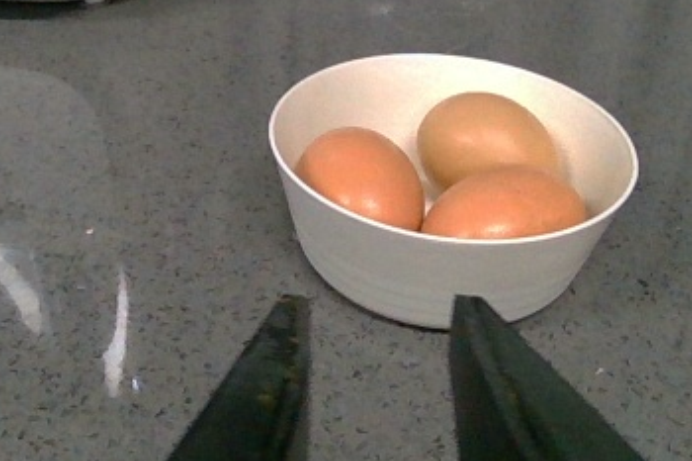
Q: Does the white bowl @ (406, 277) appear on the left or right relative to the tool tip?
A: right
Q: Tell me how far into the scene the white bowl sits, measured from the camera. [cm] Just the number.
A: 22.7
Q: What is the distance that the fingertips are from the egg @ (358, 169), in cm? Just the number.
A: 15.2
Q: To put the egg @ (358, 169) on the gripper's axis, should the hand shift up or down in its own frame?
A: down
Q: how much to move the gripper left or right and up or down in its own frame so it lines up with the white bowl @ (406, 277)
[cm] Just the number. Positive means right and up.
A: 2.2, -7.8
